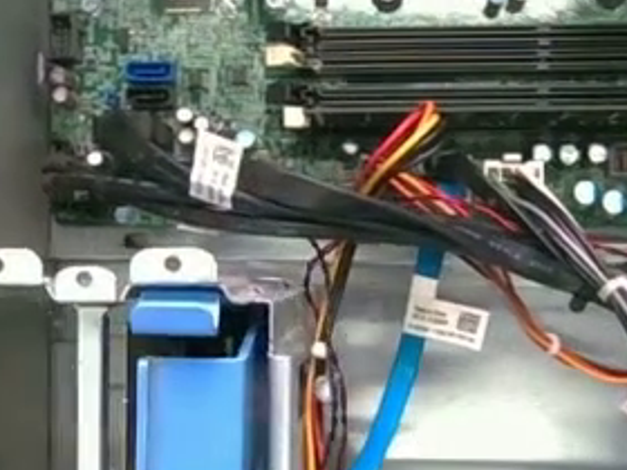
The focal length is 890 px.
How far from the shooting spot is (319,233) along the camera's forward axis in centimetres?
24.9

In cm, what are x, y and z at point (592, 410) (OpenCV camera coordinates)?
(10.0, 6.3, 32.0)

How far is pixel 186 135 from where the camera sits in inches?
12.04

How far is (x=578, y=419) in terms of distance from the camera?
32.0cm

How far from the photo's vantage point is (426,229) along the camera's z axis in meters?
0.244

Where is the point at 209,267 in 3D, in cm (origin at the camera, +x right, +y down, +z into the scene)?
(-2.0, 0.6, 17.1)

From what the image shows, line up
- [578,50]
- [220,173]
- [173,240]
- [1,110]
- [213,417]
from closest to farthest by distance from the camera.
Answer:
1. [213,417]
2. [220,173]
3. [1,110]
4. [578,50]
5. [173,240]

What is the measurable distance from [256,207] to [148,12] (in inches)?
4.41

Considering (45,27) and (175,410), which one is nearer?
(175,410)

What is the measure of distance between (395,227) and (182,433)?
9.6cm

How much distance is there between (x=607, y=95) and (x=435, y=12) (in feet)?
0.211

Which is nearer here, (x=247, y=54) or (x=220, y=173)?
(x=220, y=173)

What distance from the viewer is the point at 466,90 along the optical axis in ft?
1.000

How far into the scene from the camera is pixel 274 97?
294 millimetres

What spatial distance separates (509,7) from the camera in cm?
31.1

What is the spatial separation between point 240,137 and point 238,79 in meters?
0.022

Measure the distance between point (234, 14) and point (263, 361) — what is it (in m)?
0.167

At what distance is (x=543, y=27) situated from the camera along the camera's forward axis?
0.304 m

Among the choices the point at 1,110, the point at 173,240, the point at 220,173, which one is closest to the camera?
the point at 220,173

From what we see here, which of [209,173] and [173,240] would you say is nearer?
[209,173]

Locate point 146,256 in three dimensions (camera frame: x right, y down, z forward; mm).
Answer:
(-33, 4, 173)

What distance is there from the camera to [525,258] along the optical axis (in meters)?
0.253

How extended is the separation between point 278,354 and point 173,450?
3.2 centimetres
